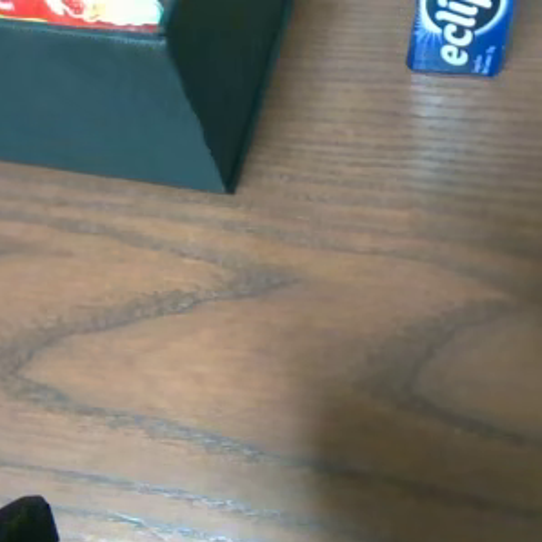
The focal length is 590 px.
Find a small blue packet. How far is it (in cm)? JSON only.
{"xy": [444, 44], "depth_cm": 23.0}
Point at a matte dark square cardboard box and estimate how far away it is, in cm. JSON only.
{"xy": [73, 99], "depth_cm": 19.1}
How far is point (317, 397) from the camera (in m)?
0.20
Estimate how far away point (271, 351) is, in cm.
20.7
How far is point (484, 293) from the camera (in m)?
0.21
